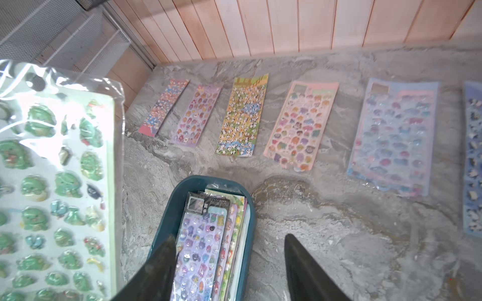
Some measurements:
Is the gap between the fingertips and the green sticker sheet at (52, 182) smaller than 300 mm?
yes
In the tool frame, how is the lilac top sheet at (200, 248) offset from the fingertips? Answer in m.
Using the gripper's own axes, the move from the fingertips to the lilac top sheet at (200, 248) is 0.056 m to the left, 0.196 m down and 0.133 m forward.
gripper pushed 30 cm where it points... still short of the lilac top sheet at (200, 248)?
no
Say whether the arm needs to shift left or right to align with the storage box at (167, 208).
For alignment with the storage box at (167, 208), the direction of travel is left.
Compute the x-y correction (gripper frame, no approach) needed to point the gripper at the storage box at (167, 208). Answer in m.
The sideways and vertical offset from the gripper's axis to the storage box at (167, 208) is 0.121 m to the left and 0.145 m down.
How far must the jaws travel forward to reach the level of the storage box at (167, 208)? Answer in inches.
Depth-wise, along the approach, the storage box at (167, 208) lies in front of the fingers by 6.7 in.
